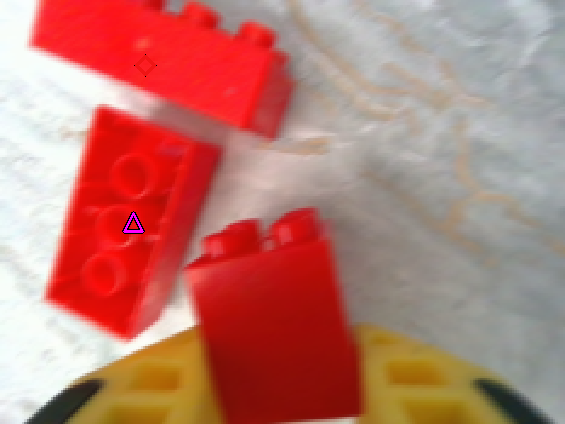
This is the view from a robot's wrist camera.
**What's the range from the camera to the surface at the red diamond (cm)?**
~8.4 centimeters

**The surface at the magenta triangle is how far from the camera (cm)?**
~10.0 centimeters

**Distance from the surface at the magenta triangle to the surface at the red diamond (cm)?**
~4.3 centimeters

